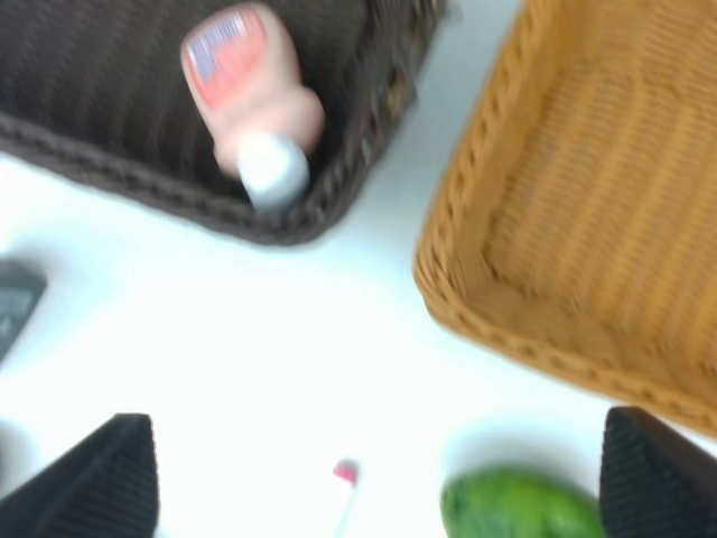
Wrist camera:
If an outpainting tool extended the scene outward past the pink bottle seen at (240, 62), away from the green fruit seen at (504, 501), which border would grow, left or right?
left

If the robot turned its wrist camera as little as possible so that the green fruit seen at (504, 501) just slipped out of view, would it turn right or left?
left

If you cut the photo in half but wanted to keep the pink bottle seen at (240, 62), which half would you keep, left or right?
left

